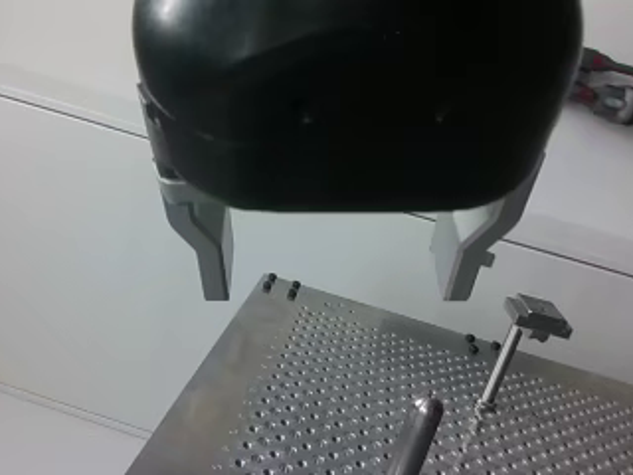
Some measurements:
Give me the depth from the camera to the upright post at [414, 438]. ~220 millimetres
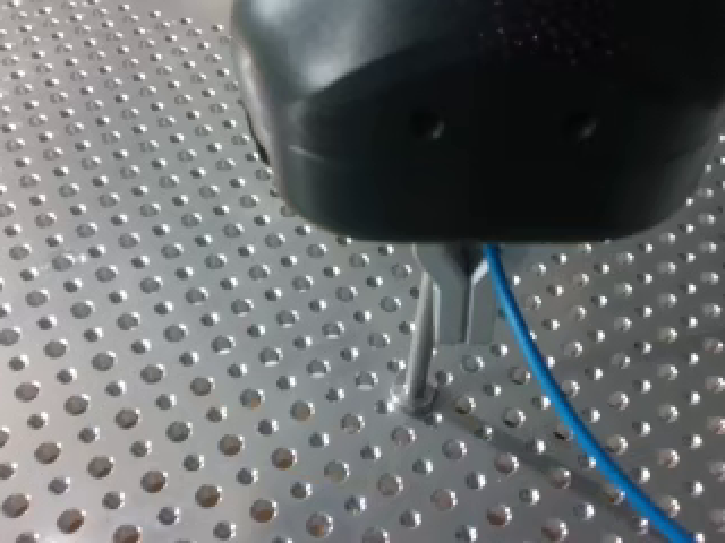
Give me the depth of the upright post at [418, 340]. ~238 millimetres
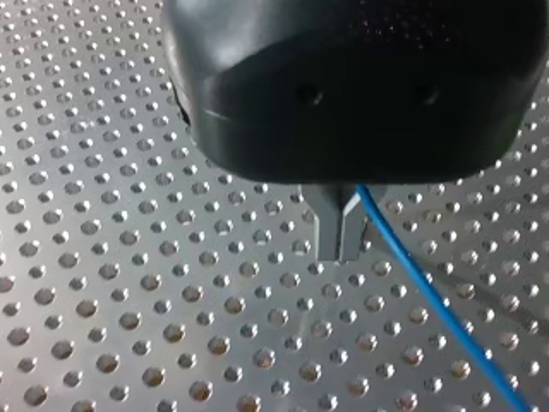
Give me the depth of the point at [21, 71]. ~329 millimetres
